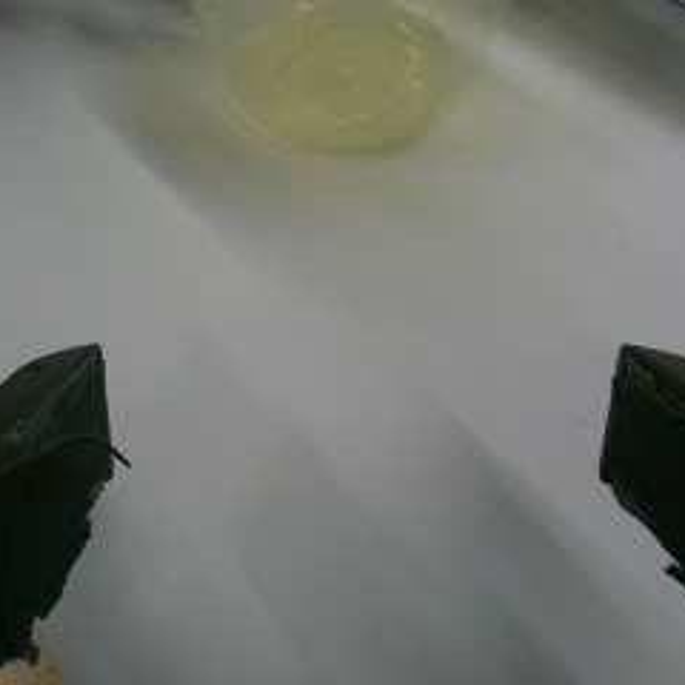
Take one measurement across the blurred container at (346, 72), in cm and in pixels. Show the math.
Physical size ≈ 7.3 cm
Edges: (226, 77), (458, 77)
Apparent size = 458 - 226 = 232 px
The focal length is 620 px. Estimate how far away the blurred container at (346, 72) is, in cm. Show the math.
Depth = focal length × physical size / apparent size = 620 × 7.3 / 232 = 19.5 cm
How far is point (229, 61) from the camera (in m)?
0.20
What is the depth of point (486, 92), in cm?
18.8
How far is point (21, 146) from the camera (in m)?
0.19
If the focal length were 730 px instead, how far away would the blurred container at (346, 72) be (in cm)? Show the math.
Depth = focal length × physical size / apparent size = 730 × 7.3 / 232 = 23.0 cm
